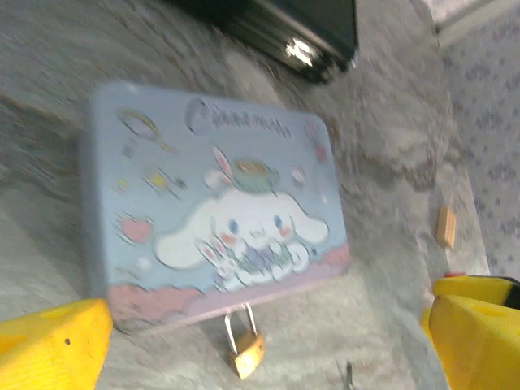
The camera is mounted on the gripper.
Lining the jaws up with the padlock at pixel <246, 354> requires a translation of 1.5 centimetres to the left and 13.7 centimetres down.
The gap from the gripper tips to the key at pixel <348, 374> is around 28.4 centimetres.
The remaining forward travel before the fingers are even with the padlock at pixel <246, 354> is 9.3 centimetres.
